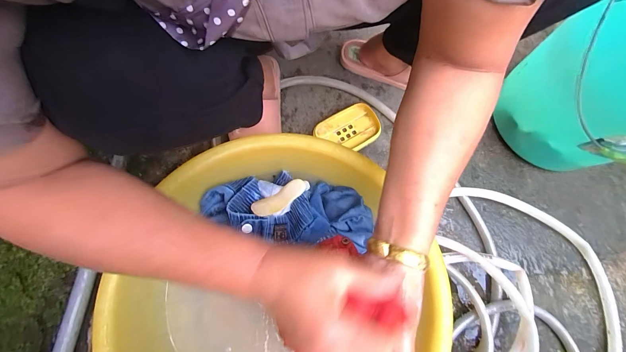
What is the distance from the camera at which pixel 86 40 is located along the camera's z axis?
186mm

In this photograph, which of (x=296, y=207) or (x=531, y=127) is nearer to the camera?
(x=296, y=207)

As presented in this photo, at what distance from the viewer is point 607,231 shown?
1.986 ft

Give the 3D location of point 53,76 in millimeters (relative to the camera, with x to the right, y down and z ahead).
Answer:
(-169, -65, 180)

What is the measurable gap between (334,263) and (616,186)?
2.592 feet

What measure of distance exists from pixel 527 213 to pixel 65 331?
0.869m

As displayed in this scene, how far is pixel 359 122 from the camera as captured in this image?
62.1 centimetres

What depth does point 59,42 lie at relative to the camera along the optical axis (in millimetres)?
175

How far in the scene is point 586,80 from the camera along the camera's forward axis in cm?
41.9

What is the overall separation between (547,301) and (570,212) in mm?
203

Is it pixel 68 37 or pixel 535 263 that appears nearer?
pixel 68 37

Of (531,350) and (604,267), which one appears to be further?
(604,267)

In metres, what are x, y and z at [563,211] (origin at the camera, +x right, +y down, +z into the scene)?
(0.547, 0.079, 0.604)

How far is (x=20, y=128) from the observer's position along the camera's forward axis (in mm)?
176

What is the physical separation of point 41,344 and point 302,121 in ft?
1.936

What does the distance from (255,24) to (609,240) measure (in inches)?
32.65

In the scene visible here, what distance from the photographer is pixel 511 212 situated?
1.976ft

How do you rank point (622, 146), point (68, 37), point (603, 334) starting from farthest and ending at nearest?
point (603, 334) → point (622, 146) → point (68, 37)

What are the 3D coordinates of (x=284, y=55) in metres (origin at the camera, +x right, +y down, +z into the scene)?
(-0.037, -0.157, 0.361)

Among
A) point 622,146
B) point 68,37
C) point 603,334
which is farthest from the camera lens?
point 603,334

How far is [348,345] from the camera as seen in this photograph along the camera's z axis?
21.8cm

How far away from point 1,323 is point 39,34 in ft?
1.440

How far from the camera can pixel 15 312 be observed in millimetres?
391
